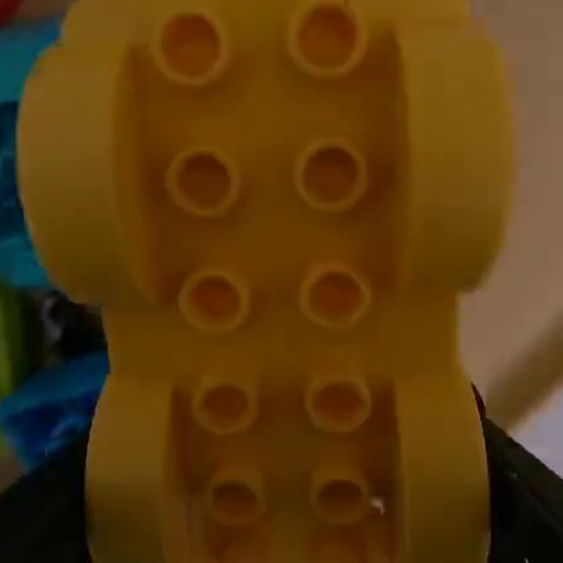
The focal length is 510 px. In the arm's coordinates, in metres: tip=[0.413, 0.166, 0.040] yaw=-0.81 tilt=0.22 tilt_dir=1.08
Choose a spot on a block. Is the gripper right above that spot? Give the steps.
Block: at (277, 230)
Going straight down, the gripper lands at: (289, 439)
Error right in the picture ≈ 0.000 m
Error up in the picture ≈ 0.043 m
Picture right, in the arm's axes = (cos(yaw), sin(yaw)) = (cos(-0.81), sin(-0.81)) = (0.689, -0.724)
Picture up, in the arm's axes = (-sin(yaw), cos(yaw)) = (0.724, 0.689)
Move = error right * picture right + error up * picture up = 0.000 * (0.689, -0.724) + 0.043 * (0.724, 0.689) = (0.031, 0.030) m
Target = tip + move = (0.413, 0.166) + (0.031, 0.030) = (0.444, 0.196) m
Distance to move = sqrt(0.031^2 + 0.030^2) = 0.043 m
Lined up (within 0.02 m)? 0.043 >= 0.02, so no
